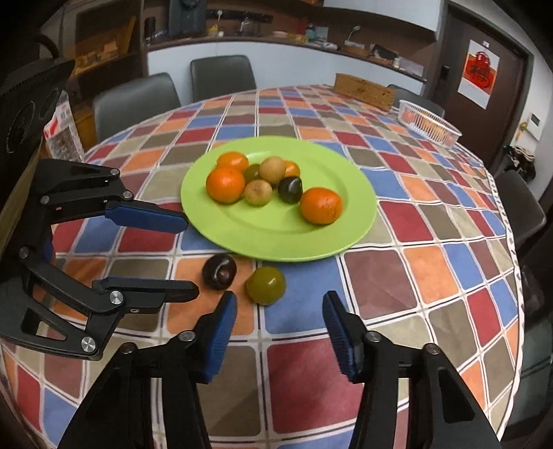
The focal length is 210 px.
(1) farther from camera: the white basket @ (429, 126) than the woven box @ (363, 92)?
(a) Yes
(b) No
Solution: (b) No
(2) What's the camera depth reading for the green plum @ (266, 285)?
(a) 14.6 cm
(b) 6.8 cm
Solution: (a) 14.6 cm
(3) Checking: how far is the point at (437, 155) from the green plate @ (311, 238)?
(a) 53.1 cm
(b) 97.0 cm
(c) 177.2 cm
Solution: (a) 53.1 cm
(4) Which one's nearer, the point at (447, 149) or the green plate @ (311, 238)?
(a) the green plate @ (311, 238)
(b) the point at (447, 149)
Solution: (a) the green plate @ (311, 238)
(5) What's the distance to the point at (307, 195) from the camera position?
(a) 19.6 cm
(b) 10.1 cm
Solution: (a) 19.6 cm
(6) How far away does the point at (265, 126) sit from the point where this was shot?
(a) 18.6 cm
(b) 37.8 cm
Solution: (b) 37.8 cm
